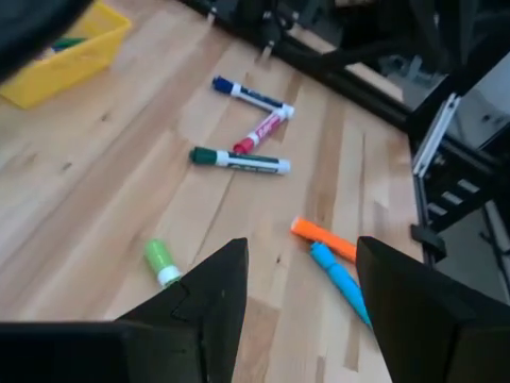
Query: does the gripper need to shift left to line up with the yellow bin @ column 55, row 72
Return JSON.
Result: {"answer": true}
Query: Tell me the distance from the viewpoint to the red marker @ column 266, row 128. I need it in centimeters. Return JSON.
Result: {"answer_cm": 44.5}
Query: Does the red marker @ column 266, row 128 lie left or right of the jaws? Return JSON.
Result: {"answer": "left"}
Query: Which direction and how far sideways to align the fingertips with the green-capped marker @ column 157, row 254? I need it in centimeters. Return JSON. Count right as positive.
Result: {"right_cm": -10.5}
